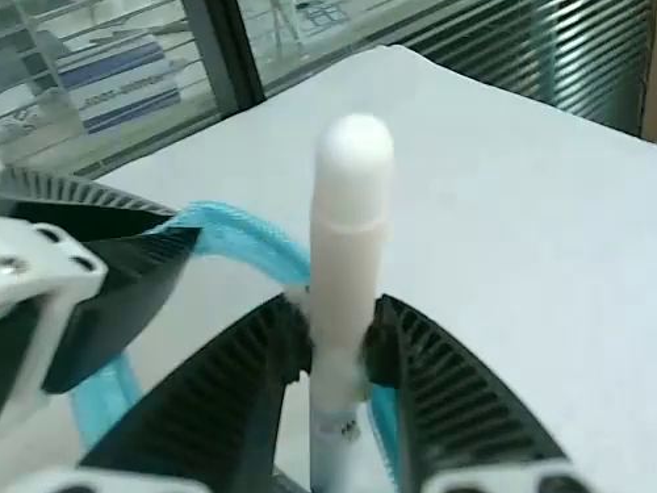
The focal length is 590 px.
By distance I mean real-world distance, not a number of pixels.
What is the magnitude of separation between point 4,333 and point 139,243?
0.159ft

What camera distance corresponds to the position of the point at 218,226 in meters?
0.189

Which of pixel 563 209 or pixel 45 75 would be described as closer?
pixel 563 209

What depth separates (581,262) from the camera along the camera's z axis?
1.323ft

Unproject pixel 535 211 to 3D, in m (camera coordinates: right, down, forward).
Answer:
(0.160, -0.027, 0.448)

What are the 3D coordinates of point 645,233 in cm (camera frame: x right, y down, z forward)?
(22.7, -0.9, 41.3)

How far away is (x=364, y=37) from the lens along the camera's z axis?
74.2cm

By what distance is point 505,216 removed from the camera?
450mm

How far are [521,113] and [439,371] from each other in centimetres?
49.3

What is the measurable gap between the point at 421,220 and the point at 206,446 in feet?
1.271

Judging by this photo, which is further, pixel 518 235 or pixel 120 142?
pixel 120 142

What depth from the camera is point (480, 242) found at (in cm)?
43.4

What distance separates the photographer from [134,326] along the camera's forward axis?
0.493 feet

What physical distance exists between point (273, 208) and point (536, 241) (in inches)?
8.49

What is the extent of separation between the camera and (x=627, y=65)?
0.989 meters

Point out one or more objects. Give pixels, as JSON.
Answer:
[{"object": "pouch", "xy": [239, 234]}, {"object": "white marker", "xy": [352, 209]}]

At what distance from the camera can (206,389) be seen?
0.101m

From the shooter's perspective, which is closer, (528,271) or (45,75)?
(528,271)
